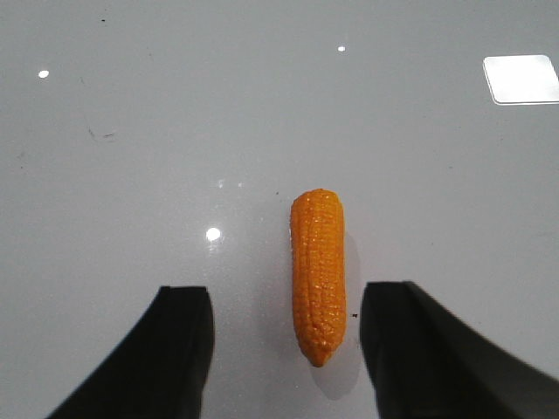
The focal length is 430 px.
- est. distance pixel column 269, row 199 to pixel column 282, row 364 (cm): 14.7
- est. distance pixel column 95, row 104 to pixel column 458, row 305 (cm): 42.6
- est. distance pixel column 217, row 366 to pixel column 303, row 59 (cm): 35.1
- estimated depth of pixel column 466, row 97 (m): 0.448
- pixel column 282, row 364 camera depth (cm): 31.6
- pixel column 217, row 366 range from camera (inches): 12.6
